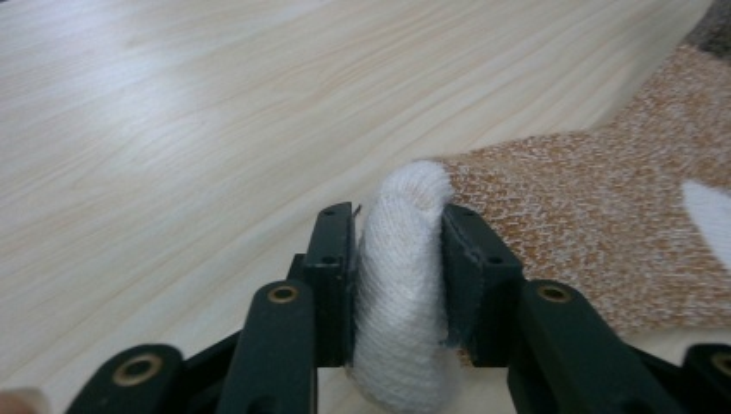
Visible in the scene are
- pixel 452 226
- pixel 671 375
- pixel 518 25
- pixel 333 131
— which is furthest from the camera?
pixel 518 25

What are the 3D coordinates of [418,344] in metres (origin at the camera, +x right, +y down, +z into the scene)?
(0.012, 0.031, 0.085)

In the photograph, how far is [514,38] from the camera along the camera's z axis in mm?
229

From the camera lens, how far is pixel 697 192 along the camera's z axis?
16.5 centimetres

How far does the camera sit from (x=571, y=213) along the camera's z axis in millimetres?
153

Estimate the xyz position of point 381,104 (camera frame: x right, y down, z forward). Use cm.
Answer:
(0.8, -5.3, 19.4)

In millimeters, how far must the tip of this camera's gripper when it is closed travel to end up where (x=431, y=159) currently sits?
71

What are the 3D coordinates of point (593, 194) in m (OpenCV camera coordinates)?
(0.100, -0.006, 0.163)

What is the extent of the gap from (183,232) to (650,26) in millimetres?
305

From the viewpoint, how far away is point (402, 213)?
10.4 centimetres

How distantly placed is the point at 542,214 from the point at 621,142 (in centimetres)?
7.0

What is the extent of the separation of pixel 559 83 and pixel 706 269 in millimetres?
120

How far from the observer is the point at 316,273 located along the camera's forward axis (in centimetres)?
7.6

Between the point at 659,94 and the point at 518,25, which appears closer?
the point at 659,94

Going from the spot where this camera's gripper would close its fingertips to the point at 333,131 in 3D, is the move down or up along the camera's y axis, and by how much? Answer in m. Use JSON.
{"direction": "up", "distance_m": 0.044}

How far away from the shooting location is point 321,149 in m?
0.177

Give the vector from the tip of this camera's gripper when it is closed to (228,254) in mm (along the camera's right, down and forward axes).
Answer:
(-64, 11, 34)

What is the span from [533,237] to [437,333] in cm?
7.6

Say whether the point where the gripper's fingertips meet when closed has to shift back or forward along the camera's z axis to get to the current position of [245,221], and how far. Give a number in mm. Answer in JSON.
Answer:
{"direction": "forward", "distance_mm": 42}

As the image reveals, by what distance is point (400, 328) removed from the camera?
0.279ft

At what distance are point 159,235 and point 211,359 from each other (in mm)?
103

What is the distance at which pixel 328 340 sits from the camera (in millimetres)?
79

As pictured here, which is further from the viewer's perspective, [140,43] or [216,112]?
[140,43]

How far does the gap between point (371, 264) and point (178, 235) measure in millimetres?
95

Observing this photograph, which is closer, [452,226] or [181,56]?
[452,226]

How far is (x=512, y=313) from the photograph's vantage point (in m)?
0.075

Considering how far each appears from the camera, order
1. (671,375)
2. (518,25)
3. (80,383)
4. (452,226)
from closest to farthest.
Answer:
1. (671,375)
2. (452,226)
3. (80,383)
4. (518,25)
